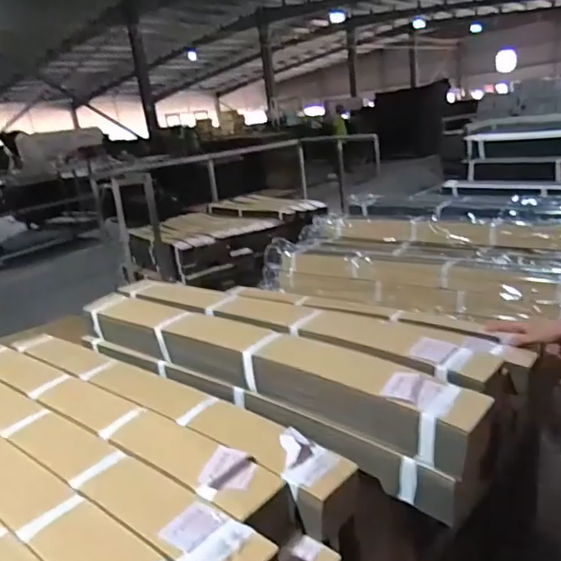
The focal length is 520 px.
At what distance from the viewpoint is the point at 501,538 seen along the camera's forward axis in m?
1.50

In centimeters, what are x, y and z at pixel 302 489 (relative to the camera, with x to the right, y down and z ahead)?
(3.0, 29.2, 72.0)

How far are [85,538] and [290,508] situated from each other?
278 mm

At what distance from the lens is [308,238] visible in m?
2.00

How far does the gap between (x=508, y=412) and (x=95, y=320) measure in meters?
0.99

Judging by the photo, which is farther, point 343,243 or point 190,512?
point 343,243

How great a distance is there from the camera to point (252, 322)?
3.734ft

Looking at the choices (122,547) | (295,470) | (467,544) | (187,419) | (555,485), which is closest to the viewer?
(122,547)

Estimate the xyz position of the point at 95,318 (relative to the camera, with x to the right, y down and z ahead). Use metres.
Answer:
(-0.452, 0.094, 1.263)

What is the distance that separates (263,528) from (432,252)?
1.16 metres

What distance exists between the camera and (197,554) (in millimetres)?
611

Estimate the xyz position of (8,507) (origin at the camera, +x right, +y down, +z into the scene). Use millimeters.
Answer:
(-424, 353, 805)

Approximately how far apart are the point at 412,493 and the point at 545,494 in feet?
4.24

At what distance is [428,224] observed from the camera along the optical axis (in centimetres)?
181.1

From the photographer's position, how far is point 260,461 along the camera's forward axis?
0.77 m

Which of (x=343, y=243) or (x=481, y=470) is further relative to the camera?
(x=343, y=243)

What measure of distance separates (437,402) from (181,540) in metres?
0.38

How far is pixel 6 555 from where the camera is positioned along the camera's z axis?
0.62 m

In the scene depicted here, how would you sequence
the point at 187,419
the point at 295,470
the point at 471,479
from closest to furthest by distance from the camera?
the point at 295,470, the point at 187,419, the point at 471,479

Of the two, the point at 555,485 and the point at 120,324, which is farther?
the point at 555,485

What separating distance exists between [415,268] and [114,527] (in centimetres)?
116.2

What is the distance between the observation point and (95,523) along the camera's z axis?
67.2cm

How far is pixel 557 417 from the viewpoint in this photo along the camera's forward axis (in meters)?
1.76
